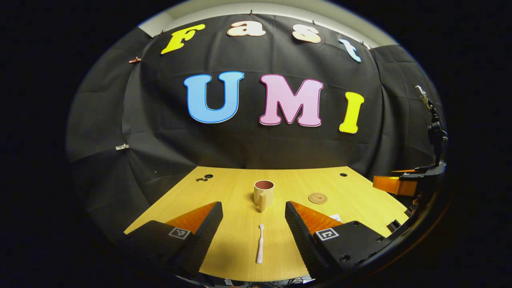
Q: How wide should I open the fingers to get around the beige cup? In millimeters, please.
A: ~71 millimetres
Q: Is the beige cup or is the round cork coaster the farther one from the camera?
A: The round cork coaster
Q: Estimate the camera's range to the wooden desktop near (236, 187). In millimeters, please.
A: ~570 millimetres
